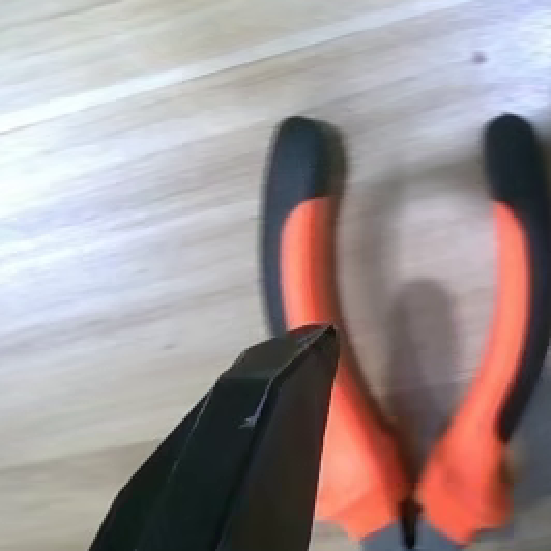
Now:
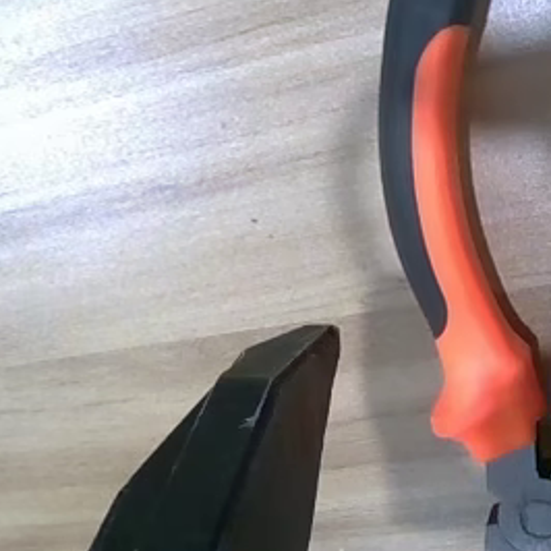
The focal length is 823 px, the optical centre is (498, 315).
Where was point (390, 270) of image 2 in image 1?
hidden
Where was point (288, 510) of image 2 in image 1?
on the gripper
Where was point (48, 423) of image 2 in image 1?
out of view
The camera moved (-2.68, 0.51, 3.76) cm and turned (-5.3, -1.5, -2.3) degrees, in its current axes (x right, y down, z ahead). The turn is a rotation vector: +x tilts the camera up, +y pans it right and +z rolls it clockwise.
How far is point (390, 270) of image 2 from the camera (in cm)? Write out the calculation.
Same point in image 1: hidden, so can't triangulate
Estimated depth ≈ 16.5 cm
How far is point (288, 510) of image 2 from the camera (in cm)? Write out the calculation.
Same point in image 1: it moves with the camera, so can't triangulate
Estimated depth ≈ 10.2 cm
